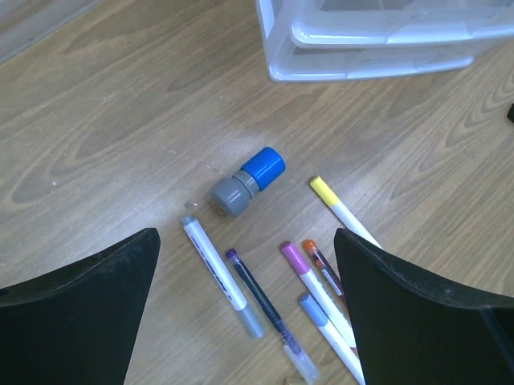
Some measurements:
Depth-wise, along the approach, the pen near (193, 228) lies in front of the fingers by 3 in.
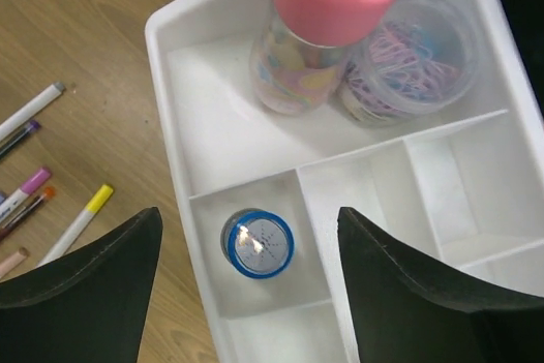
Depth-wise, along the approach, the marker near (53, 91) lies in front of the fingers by 10 in.
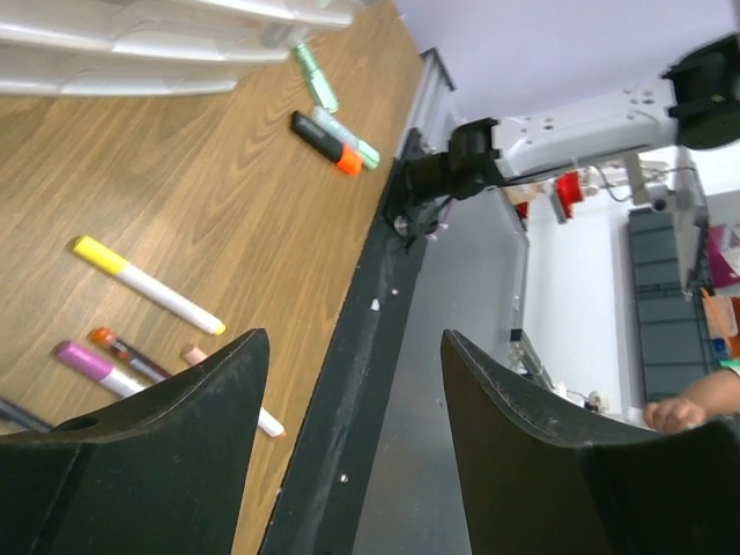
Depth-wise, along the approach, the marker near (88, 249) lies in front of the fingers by 5 in.
